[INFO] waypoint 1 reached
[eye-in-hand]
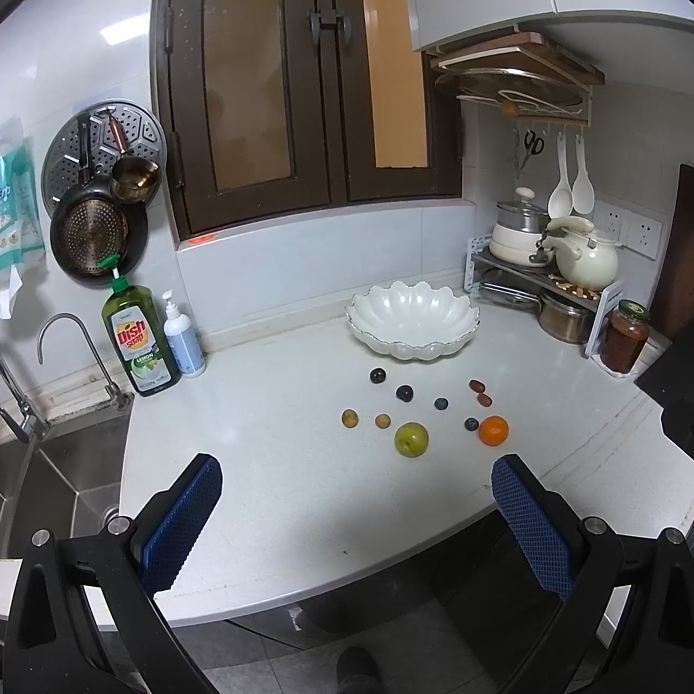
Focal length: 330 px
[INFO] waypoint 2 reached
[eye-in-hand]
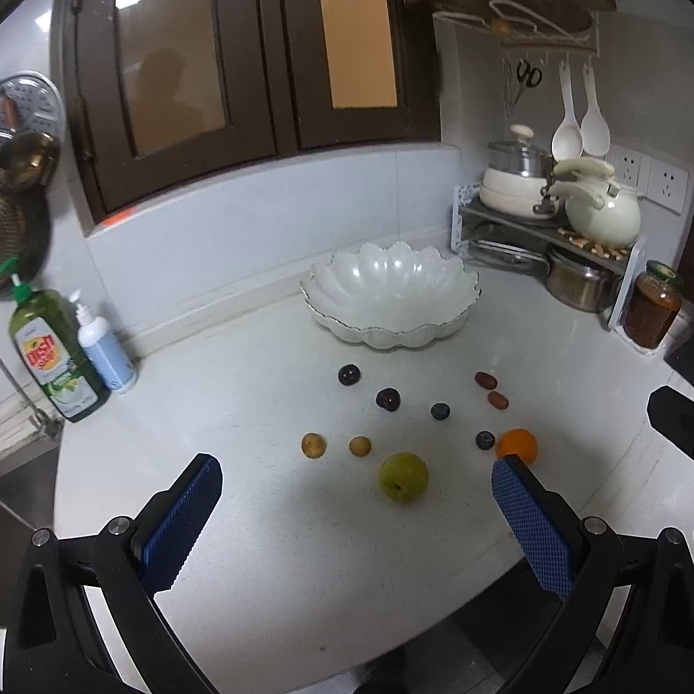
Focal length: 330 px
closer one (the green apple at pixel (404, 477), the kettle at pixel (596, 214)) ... the green apple
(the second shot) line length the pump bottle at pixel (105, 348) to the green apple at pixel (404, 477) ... 18.2 in
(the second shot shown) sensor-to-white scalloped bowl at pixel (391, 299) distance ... 22.5 in
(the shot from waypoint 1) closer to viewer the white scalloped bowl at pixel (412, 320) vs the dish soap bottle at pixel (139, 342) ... the dish soap bottle
